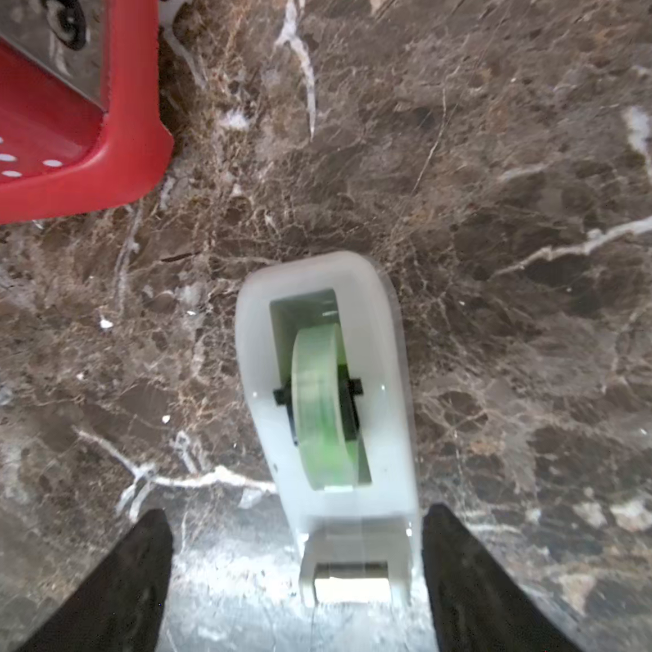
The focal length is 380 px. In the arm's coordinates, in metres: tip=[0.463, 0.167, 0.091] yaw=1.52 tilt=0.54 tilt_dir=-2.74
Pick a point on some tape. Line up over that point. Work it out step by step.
Tape: pixel (327, 398)
Going straight down, the gripper lands at: (320, 482)
Error right in the picture ≈ 0.004 m
Error up in the picture ≈ 0.027 m
Picture right, in the arm's axes = (cos(yaw), sin(yaw)) = (cos(1.52), sin(1.52)) = (0.051, 0.999)
Picture up, in the arm's axes = (-sin(yaw), cos(yaw)) = (-0.999, 0.051)
Move = error right * picture right + error up * picture up = 0.004 * (0.051, 0.999) + 0.027 * (-0.999, 0.051) = (-0.027, 0.005) m
Target = tip + move = (0.463, 0.167) + (-0.027, 0.005) = (0.436, 0.172) m
Distance to move = sqrt((-0.027)^2 + 0.005^2) = 0.027 m
Lined up before the move (within 0.02 m)? 0.027 >= 0.02, so no
